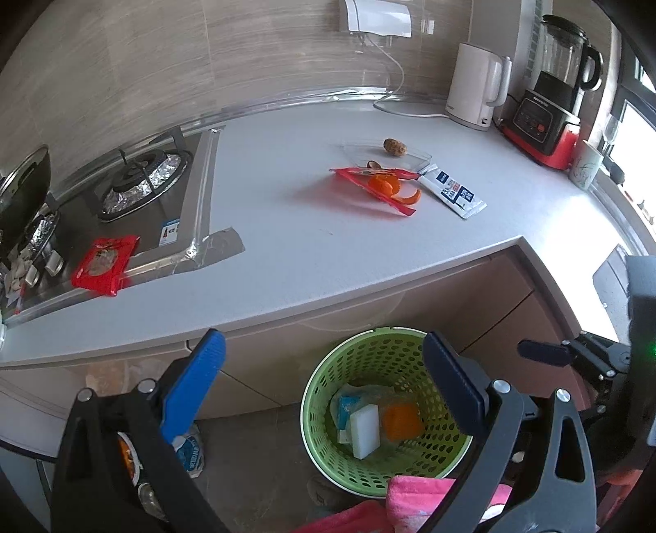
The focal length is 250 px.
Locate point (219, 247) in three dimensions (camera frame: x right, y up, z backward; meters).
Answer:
(-0.122, 0.024, -0.279)

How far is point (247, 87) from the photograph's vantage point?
516 millimetres

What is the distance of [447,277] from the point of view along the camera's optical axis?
31.8 cm

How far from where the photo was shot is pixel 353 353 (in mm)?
396

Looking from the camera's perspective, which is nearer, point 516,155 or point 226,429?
point 516,155

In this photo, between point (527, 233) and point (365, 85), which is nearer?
point (527, 233)

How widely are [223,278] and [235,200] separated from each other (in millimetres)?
133

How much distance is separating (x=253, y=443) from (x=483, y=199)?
3.331 ft

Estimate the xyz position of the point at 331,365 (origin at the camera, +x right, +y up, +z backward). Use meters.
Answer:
(0.011, -0.146, -0.357)

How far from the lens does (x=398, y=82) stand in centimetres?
59.9

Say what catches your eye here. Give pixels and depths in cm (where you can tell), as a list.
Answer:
- black-red blender (553, 95)
- red wrapper (369, 187): 31.0 cm
- white sponge (364, 430): 39.6 cm
- white kettle (477, 85): 44.4 cm
- gas stove (139, 184): 33.5 cm
- green perforated basket (393, 349): 41.8 cm

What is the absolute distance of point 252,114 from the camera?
1.842 ft

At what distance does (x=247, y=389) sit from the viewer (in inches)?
18.58

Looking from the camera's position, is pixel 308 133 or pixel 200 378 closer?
pixel 200 378

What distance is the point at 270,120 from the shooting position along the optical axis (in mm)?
523

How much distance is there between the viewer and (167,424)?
57mm

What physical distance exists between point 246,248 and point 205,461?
3.138ft

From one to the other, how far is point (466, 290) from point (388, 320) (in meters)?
0.15
